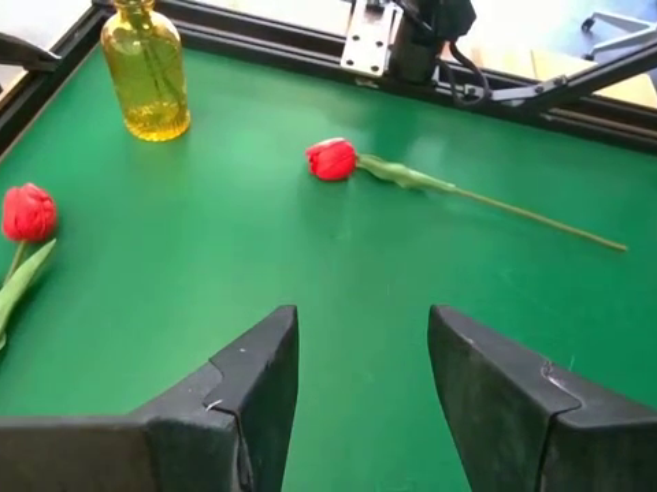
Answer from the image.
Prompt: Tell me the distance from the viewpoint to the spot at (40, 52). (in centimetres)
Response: 42.6 centimetres

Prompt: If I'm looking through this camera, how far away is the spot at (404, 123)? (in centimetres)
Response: 50.0 centimetres

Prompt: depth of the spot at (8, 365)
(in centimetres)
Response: 29.5 centimetres

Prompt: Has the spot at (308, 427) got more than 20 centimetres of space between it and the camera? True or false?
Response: True

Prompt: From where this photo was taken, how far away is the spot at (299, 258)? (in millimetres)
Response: 379 millimetres

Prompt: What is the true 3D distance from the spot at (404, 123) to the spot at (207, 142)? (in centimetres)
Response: 21.7 centimetres

